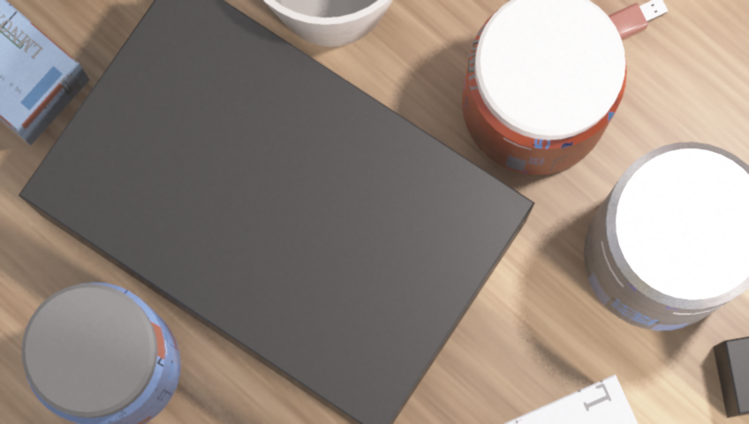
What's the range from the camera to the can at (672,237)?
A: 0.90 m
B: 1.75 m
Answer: A: 0.90 m
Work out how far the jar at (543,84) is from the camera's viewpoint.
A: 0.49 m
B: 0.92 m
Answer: B: 0.92 m
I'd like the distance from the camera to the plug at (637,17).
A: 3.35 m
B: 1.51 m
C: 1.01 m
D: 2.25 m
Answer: C: 1.01 m
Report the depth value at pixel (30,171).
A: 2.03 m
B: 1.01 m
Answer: B: 1.01 m
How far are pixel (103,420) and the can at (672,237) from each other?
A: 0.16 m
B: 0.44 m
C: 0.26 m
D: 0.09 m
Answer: C: 0.26 m
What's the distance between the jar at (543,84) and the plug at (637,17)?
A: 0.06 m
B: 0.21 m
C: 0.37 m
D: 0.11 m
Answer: D: 0.11 m
